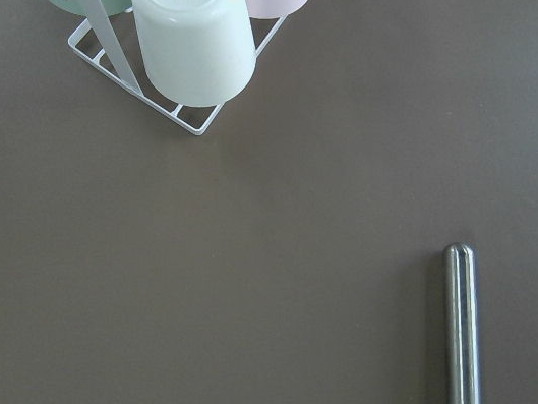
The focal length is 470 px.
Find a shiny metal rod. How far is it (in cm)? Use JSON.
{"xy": [458, 255], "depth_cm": 37.9}
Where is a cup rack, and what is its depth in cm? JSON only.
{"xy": [92, 50], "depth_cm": 40.0}
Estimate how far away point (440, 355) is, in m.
0.38
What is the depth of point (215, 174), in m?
0.39
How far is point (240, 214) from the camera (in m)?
0.39
